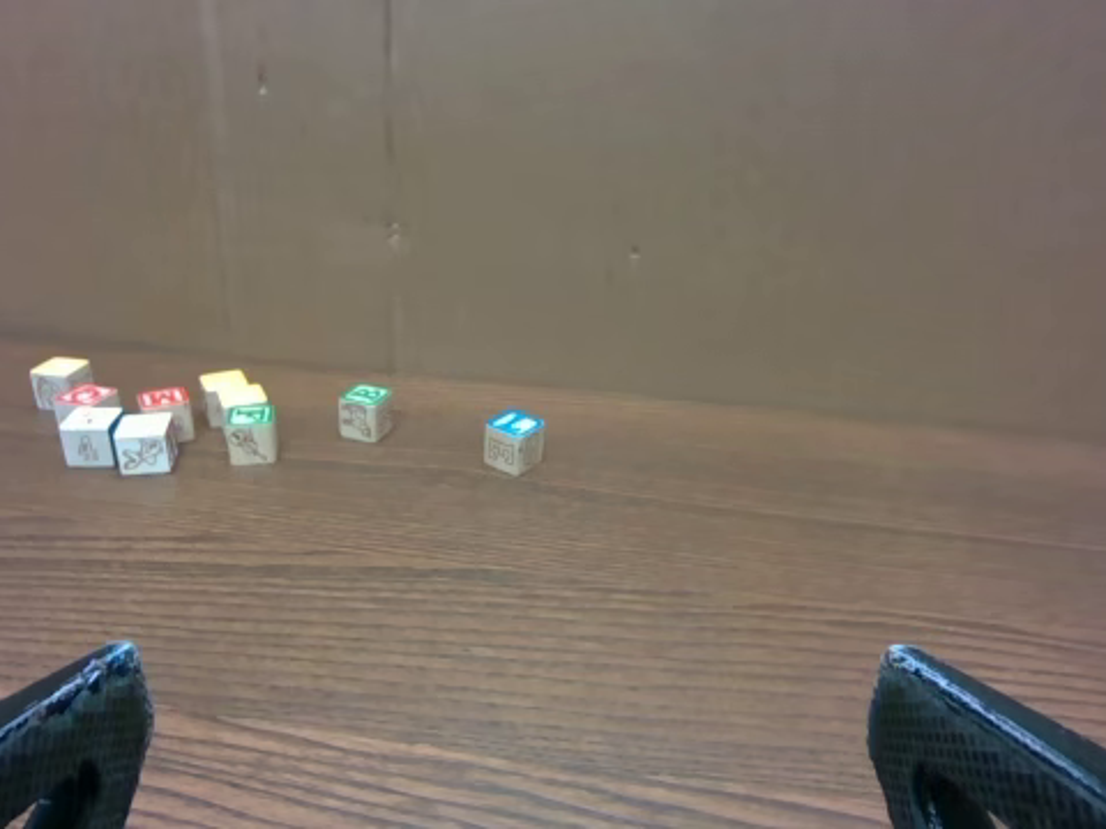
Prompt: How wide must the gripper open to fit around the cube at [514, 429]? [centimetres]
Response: 3.8 cm, roughly.

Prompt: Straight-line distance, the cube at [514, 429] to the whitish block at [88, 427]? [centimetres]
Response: Straight line: 27.2 cm.

